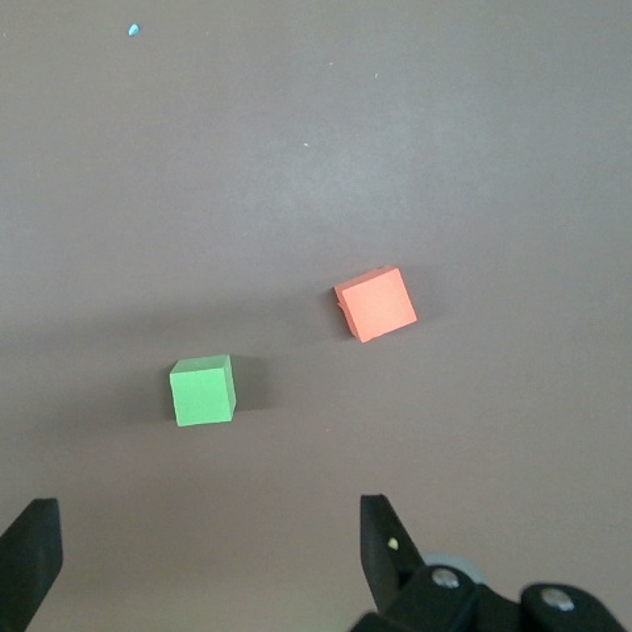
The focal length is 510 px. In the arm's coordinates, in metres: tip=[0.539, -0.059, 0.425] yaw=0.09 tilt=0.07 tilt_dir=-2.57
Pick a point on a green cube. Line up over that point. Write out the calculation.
Green cube: at (203, 391)
Where the gripper would land: (256, 314)
Error right in the picture ≈ -0.055 m
Error up in the picture ≈ -0.074 m
Picture right, in the arm's axes = (cos(yaw), sin(yaw)) = (cos(0.09), sin(0.09)) = (0.996, 0.090)
Picture up, in the arm's axes = (-sin(yaw), cos(yaw)) = (-0.090, 0.996)
Move = error right · picture right + error up · picture up = -0.055 · (0.996, 0.090) + (-0.074) · (-0.090, 0.996) = (-0.048, -0.079) m
New position = tip + move = (0.539, -0.059) + (-0.048, -0.079) = (0.491, -0.138) m
Length of the move = √((-0.048)² + (-0.079)²) = 0.092 m
Lined up before moving (within 0.02 m)? 0.092 ≥ 0.02, so no
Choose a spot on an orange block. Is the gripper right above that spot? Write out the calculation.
Orange block: at (375, 303)
Where the gripper would land: (256, 314)
Error right in the picture ≈ 0.123 m
Error up in the picture ≈ 0.019 m
Picture right, in the arm's axes = (cos(yaw), sin(yaw)) = (cos(0.09), sin(0.09)) = (0.996, 0.090)
Picture up, in the arm's axes = (-sin(yaw), cos(yaw)) = (-0.090, 0.996)
Move = error right · picture right + error up · picture up = 0.123 · (0.996, 0.090) + 0.019 · (-0.090, 0.996) = (0.121, 0.030) m
New position = tip + move = (0.539, -0.059) + (0.121, 0.030) = (0.660, -0.029) m
Length of the move = √(0.121² + 0.030²) = 0.125 m
Lined up (within 0.02 m)? 0.125 ≥ 0.02, so no
